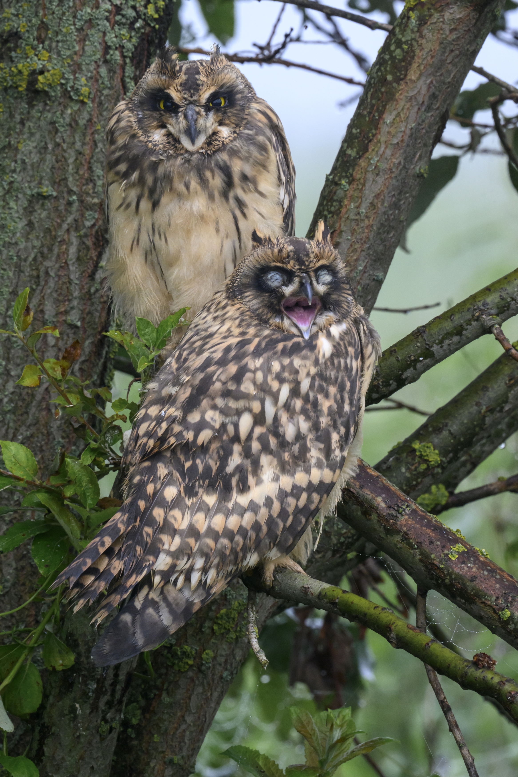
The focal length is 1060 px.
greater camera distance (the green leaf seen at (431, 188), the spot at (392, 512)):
green leaf seen at (431, 188)
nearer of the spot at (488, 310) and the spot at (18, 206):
spot at (488, 310)
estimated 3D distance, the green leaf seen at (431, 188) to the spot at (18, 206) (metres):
0.337
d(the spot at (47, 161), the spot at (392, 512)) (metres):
0.413
